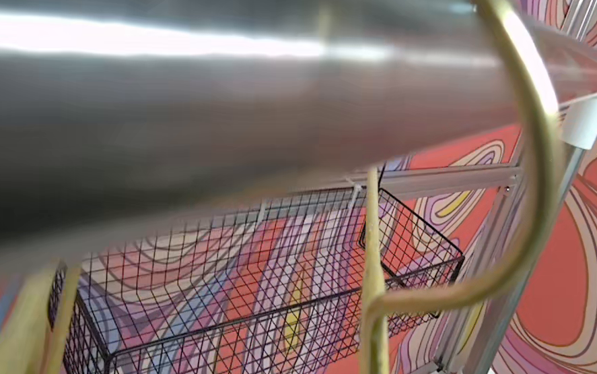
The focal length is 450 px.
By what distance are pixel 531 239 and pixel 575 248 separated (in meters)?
0.83

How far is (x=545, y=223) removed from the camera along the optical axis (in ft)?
0.26

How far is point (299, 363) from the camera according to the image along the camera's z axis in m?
0.71

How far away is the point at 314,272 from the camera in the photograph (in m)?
0.65

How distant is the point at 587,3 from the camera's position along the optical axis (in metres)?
0.71

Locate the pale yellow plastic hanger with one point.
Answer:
(548,129)

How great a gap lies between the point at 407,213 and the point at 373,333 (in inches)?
25.64

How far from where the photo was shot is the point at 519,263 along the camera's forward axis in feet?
0.27

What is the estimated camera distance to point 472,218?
0.85 m

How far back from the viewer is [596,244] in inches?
28.74

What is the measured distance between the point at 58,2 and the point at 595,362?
941 millimetres

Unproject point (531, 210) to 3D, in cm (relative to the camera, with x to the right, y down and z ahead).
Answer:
(4.5, 0.4, 8.2)

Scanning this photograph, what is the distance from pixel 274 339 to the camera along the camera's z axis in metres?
0.65

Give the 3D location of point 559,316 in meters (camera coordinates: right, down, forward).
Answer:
(0.499, 0.231, 0.792)
